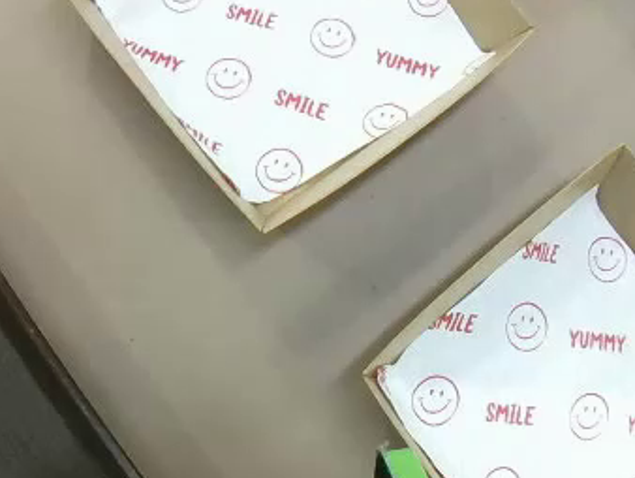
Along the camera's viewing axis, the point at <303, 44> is twenty-seven centimetres out.
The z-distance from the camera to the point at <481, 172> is twenty-seven centimetres.
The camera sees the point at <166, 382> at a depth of twenty-four centimetres.
